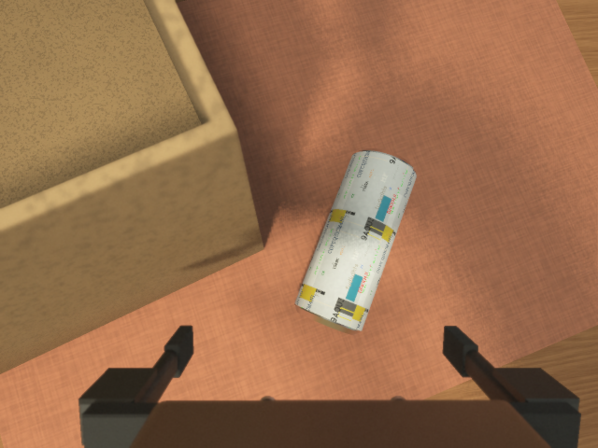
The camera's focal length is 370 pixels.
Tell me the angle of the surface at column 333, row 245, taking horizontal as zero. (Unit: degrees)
43
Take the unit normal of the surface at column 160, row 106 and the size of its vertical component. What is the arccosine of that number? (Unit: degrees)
0
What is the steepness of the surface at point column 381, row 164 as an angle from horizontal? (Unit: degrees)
14
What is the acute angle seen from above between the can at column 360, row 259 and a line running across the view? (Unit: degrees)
68
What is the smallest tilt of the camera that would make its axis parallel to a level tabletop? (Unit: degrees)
81
